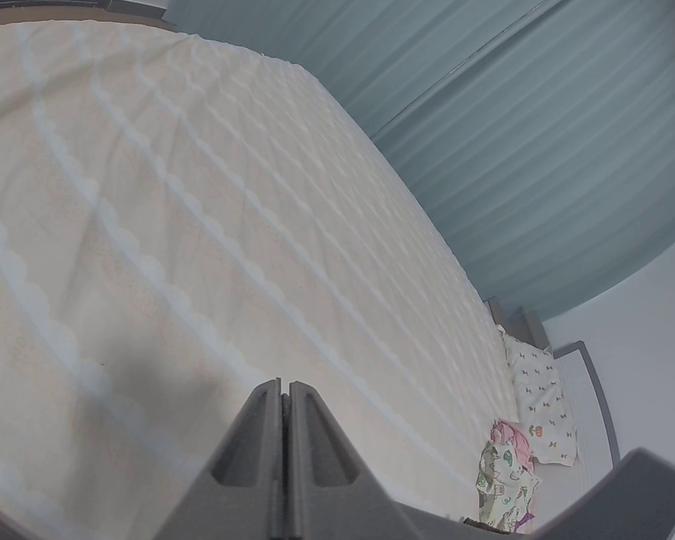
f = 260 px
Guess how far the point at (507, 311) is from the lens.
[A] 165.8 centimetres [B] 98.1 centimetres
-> A
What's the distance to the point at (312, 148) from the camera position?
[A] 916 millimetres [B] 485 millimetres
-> B
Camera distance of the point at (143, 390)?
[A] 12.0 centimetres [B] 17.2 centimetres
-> A
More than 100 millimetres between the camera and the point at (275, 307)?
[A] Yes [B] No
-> A
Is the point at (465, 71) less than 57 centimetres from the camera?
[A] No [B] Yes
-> A
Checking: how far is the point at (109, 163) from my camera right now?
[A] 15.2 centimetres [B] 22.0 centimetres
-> A
